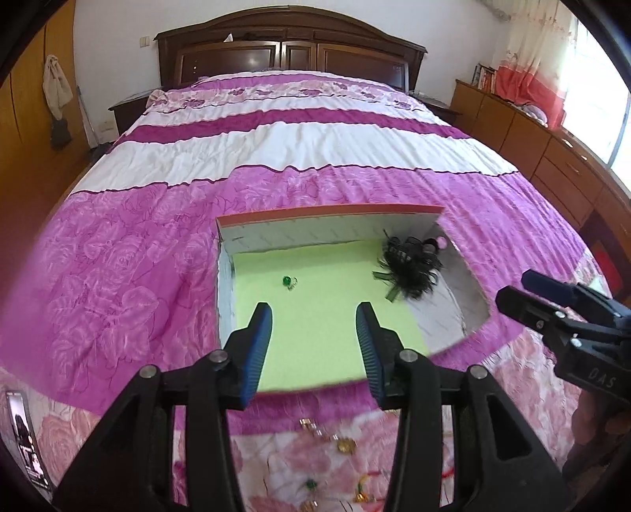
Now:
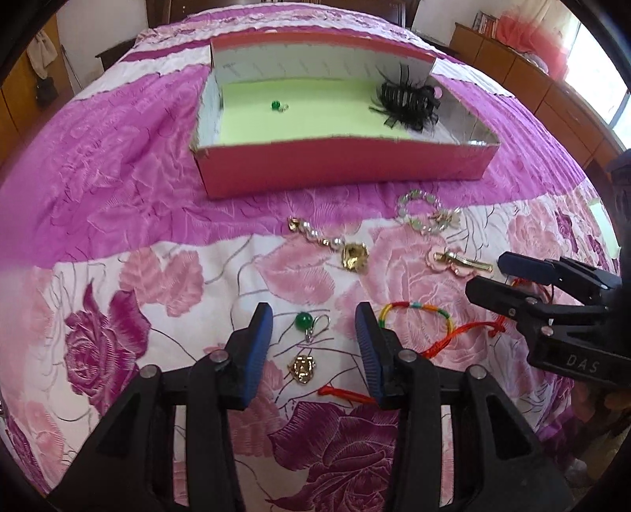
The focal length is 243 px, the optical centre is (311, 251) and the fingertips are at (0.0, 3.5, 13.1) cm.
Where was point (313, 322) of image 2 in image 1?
[316, 484]
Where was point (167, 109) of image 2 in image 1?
[181, 275]
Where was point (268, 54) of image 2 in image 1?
[276, 228]
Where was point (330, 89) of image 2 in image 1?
[337, 254]
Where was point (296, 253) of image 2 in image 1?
[306, 444]
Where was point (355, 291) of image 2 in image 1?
[345, 466]
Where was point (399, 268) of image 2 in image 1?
[378, 449]
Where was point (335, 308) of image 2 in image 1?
[331, 477]
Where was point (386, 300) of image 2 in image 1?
[365, 471]
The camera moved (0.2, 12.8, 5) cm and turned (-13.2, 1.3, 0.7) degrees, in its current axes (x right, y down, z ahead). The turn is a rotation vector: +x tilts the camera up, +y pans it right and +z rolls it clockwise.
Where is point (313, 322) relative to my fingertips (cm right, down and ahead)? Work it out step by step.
In image 1: (316, 484)
Lens distortion: too large to triangulate
Depth ~ 12.9 cm
Right of the camera = (x - centre x) * depth / focal length = (313 - 311) * 12.9 / 243 = 0.1 cm
Down from the camera = (y - centre y) * depth / focal length = (322 - 251) * 12.9 / 243 = 3.8 cm
Offset = (right, down, depth) - fingertips = (0.1, 3.8, 12.9) - (0.0, 3.5, 13.1) = (0.1, 0.3, -0.2) cm
Between the fingers? yes
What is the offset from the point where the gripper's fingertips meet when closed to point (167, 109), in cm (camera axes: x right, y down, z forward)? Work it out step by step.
In image 1: (181, 275)
Lens distortion: too large to triangulate
Depth ~ 19.9 cm
Right of the camera ~ -16.0 cm
Down from the camera ~ -15.7 cm
Offset = (right, down, depth) - fingertips = (-16.0, -15.7, 19.9) - (0.0, 3.5, 13.1) = (-16.0, -19.2, 6.8) cm
Between the fingers? no
